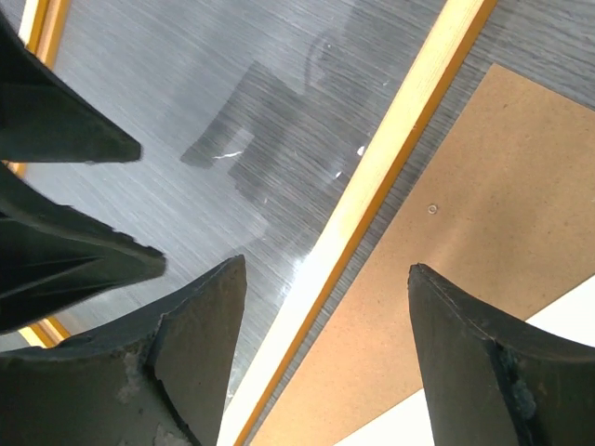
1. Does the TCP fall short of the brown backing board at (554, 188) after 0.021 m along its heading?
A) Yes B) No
A) Yes
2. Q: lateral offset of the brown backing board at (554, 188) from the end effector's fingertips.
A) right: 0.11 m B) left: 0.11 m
A) right: 0.11 m
